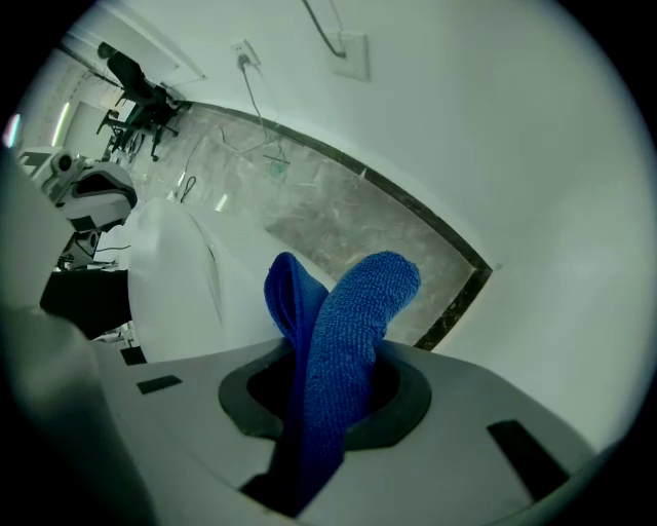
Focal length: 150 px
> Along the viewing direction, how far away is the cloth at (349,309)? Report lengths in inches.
2.8 inches
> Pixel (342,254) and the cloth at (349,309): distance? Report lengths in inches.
19.3 inches
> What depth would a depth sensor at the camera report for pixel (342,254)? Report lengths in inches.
21.9 inches
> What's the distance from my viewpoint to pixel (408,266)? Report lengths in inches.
3.8 inches
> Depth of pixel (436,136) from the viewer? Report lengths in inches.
8.3 inches
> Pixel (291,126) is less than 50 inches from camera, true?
yes
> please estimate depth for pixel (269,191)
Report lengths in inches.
24.4 inches
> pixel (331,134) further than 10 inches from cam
yes
